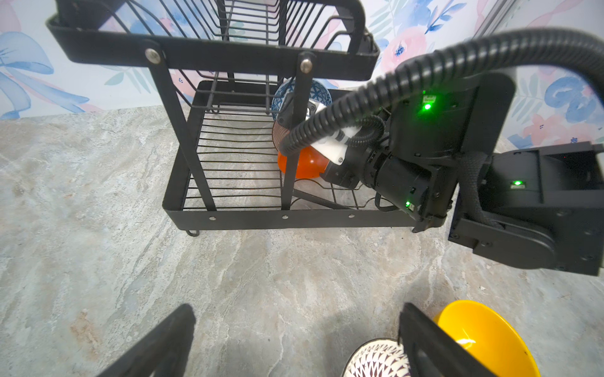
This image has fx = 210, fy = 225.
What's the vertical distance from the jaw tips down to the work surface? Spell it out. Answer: twenty-one centimetres
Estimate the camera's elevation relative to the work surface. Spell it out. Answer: thirty-one centimetres
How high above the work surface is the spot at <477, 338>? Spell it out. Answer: three centimetres
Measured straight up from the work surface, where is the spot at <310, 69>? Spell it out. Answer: twenty-four centimetres
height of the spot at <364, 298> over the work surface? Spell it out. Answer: zero centimetres
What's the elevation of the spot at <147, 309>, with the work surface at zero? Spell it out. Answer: zero centimetres
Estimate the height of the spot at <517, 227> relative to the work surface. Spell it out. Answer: twenty centimetres
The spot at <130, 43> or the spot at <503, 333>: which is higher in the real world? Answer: the spot at <130, 43>
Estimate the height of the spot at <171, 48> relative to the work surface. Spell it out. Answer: twenty-five centimetres
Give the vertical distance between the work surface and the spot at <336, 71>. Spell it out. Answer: twenty-four centimetres
